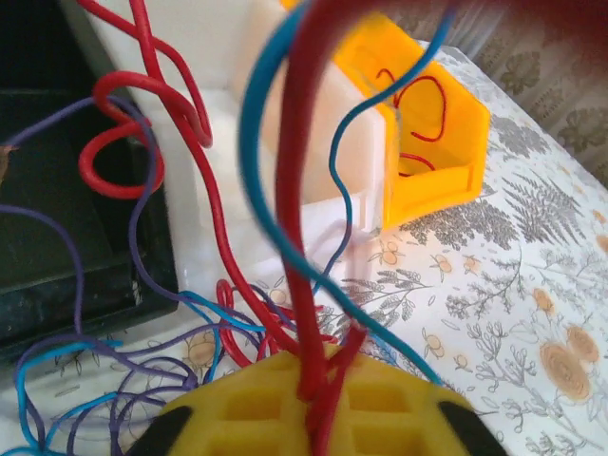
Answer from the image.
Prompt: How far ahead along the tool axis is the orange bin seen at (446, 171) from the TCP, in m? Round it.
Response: It's 0.18 m.

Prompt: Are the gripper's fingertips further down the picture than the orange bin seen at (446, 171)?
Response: Yes.

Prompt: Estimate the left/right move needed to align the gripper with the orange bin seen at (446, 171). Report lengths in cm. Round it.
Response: Should be 10 cm to the right.

